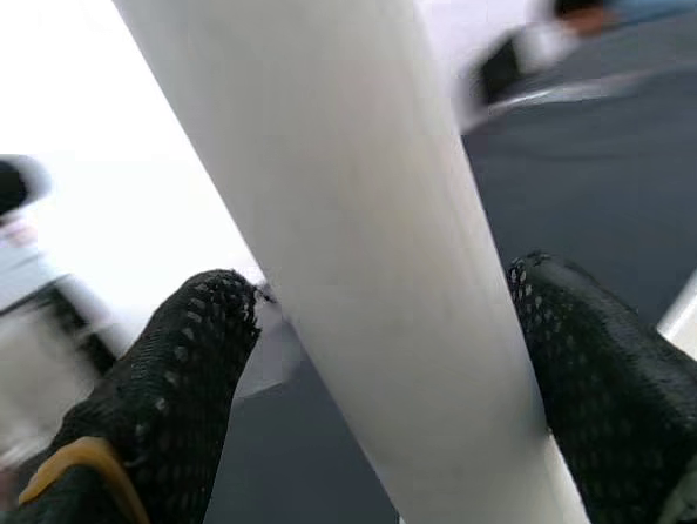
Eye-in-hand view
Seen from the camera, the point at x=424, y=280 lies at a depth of 6.3 centimeters.
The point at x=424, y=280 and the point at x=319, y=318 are 1.6 centimeters apart.
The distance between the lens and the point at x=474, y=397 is 7.2 centimeters.
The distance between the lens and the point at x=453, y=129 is 6.4 centimeters.
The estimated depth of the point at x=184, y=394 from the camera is 6.4 centimeters.
